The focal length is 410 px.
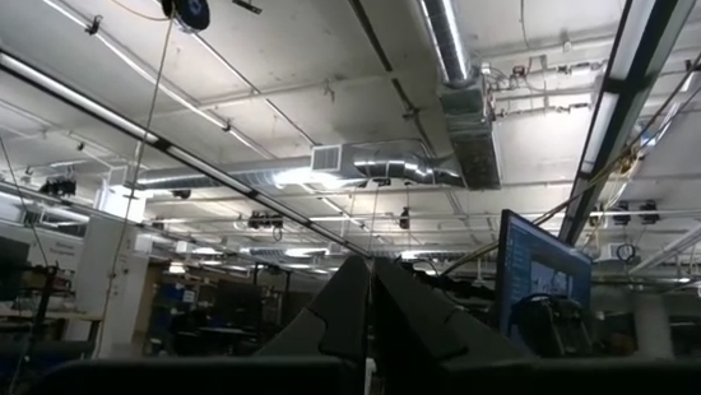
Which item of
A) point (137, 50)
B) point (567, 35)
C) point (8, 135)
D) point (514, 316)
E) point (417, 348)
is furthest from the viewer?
point (8, 135)

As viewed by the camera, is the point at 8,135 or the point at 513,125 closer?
the point at 513,125

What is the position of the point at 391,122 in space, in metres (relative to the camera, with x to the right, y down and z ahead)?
(0.378, -0.691, 3.869)

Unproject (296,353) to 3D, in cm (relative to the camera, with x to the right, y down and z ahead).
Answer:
(-0.8, 2.2, 5.9)

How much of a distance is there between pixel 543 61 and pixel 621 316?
3.514 metres

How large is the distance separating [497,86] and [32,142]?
4.836m

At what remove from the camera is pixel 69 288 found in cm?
459.1

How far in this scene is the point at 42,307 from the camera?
269.4 centimetres

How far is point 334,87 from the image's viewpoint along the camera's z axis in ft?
11.298

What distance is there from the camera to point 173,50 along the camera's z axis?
3.118 metres

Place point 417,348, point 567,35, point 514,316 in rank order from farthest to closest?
point 567,35 → point 514,316 → point 417,348

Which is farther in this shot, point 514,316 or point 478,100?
point 478,100

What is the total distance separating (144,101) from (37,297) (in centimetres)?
184.9

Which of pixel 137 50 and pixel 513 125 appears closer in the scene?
pixel 137 50

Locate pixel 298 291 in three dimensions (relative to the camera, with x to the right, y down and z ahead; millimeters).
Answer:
(-667, 1199, 5262)

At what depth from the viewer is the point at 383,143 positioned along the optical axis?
4.064m

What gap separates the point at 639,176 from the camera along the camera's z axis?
402.9 cm

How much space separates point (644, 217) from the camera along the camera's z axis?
15.195 feet

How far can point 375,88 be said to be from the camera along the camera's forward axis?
342.0 cm

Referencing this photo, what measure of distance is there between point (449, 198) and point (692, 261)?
2.924 metres

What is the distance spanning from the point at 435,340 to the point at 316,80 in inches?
136.20

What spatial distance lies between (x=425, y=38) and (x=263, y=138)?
2021 mm

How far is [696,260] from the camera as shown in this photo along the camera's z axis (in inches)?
196.56
